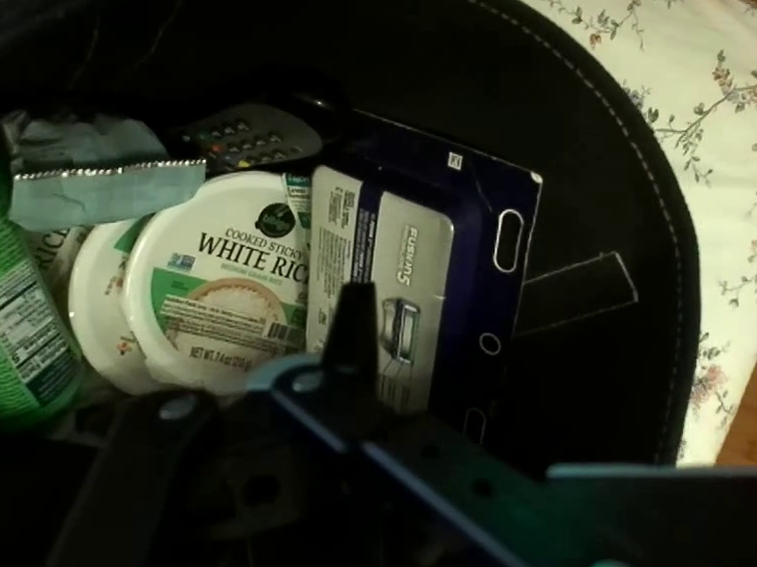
The real width of the silvery packet is roughly 0.05 m.
Relative to the camera, the razor box sits at a depth of 0.36 m.
In this image, the depth of the silvery packet is roughly 0.34 m.
Relative to the camera, the remote sits at a depth of 0.37 m.
